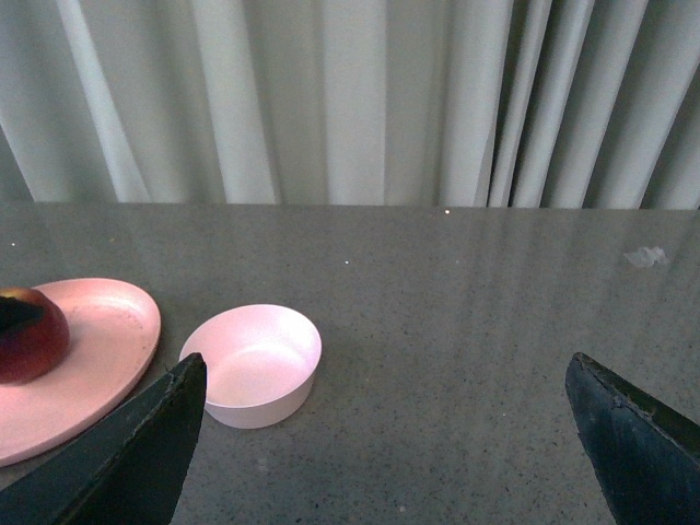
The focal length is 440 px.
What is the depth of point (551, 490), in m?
0.317
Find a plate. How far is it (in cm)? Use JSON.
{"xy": [113, 316], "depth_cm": 48.6}
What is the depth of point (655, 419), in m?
0.076
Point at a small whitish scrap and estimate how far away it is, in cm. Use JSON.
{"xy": [645, 256], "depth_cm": 59.9}
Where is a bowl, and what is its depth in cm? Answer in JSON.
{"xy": [258, 349], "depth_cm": 44.1}
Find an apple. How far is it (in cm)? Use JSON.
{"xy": [35, 338], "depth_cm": 38.9}
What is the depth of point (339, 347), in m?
0.447
